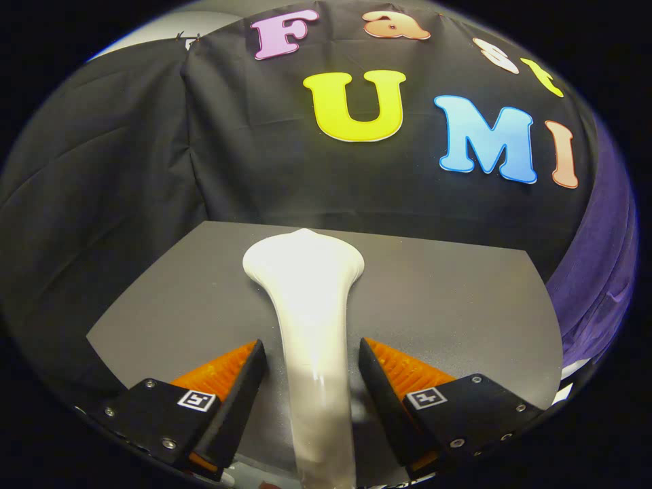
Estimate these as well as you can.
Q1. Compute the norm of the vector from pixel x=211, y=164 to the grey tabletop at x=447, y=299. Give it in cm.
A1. 82.2 centimeters

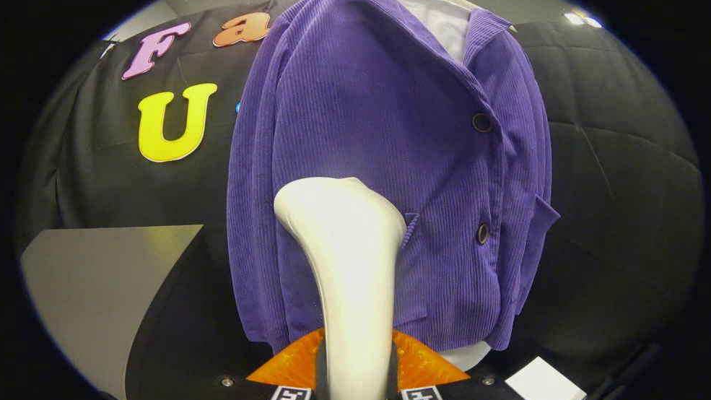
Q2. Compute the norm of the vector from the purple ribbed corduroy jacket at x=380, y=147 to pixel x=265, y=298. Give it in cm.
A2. 20.1 centimeters

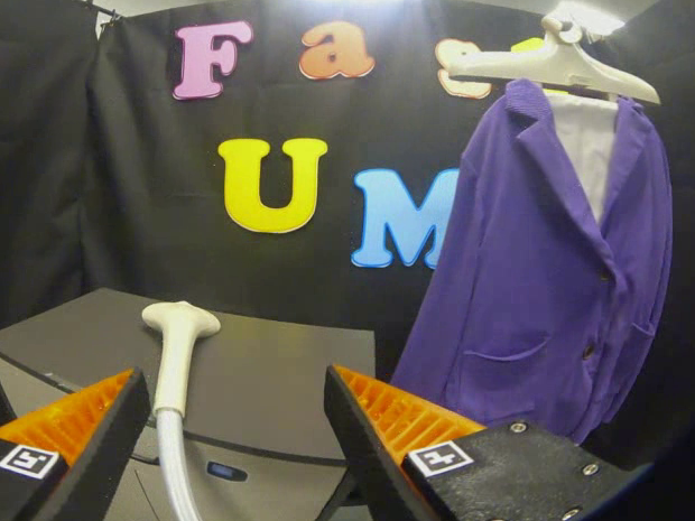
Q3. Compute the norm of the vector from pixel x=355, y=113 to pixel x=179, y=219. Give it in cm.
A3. 62.6 centimeters

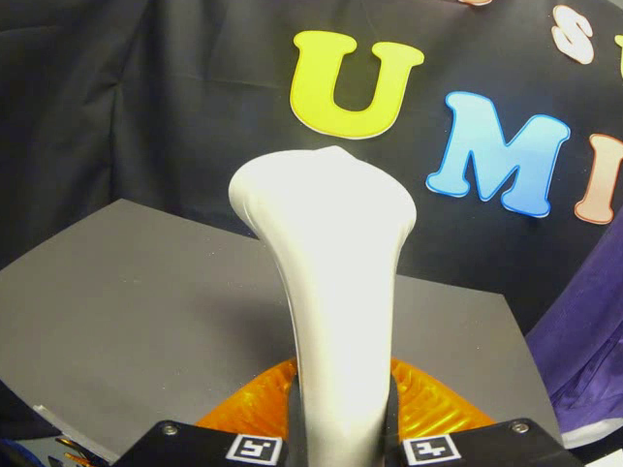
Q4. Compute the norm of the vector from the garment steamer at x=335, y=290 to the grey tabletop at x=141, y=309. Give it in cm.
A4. 22.2 centimeters

